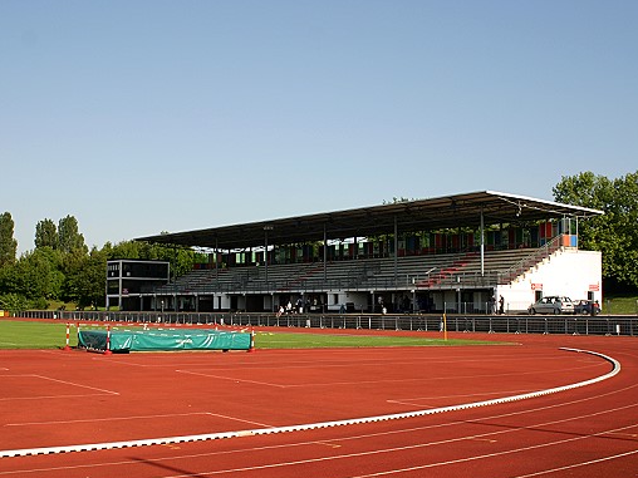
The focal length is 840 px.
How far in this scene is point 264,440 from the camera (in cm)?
1336

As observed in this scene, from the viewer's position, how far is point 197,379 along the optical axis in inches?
932

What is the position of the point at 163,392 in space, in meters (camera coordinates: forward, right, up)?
(20.26, -3.74, -3.70)

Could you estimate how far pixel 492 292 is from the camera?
7085 centimetres

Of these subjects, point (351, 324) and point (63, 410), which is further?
point (351, 324)

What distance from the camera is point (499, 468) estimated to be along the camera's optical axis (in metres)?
10.9

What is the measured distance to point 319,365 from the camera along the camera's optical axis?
29.3m

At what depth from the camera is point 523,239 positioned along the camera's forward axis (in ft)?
260

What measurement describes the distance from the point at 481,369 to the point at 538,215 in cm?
5207

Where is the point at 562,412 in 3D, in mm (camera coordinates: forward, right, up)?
(16858, 4902, -3496)

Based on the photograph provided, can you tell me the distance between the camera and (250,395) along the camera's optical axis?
19.8 m

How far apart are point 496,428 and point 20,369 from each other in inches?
658

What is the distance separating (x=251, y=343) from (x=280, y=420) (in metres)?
20.9

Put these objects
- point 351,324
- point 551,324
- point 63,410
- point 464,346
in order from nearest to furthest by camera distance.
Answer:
point 63,410 → point 464,346 → point 551,324 → point 351,324

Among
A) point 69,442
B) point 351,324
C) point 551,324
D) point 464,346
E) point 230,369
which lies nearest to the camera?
point 69,442

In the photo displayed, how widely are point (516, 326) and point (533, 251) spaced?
2124 centimetres

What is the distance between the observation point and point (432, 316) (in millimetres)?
59765

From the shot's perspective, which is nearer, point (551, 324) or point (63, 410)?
point (63, 410)

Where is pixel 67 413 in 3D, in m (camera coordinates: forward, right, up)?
(16.15, -4.83, -3.35)

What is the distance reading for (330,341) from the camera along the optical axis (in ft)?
152

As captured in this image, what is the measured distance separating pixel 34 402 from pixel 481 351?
24.4 m

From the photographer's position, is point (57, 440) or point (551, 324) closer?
point (57, 440)

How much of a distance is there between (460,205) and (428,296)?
9416mm
